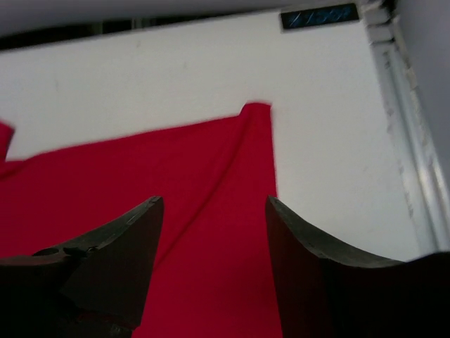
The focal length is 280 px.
[request] From the camera's perspective, should a hand pushing the small black tag at (339, 13) sideways toward the gripper start on its right or left side?
[reply] Right.
[request] If a rail moved the gripper sideways until it reached the small black tag at (339, 13), would it carry the gripper left or right in the camera image?
[reply] Right.
